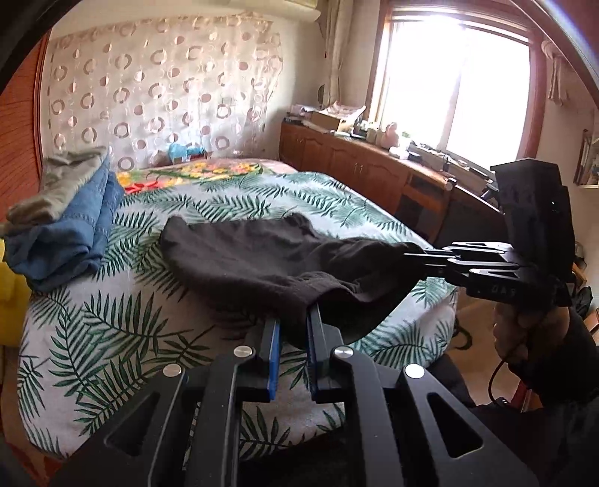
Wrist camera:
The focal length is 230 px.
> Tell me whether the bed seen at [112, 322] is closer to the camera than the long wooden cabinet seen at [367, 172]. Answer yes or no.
Yes.
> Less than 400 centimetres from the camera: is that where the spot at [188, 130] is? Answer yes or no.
Yes.
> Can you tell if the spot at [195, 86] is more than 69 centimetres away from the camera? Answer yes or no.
Yes.
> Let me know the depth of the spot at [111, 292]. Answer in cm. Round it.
20 centimetres.
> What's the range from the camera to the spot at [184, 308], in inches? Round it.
8 inches.
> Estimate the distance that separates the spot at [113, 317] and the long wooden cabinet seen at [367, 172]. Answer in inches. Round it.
63 inches.
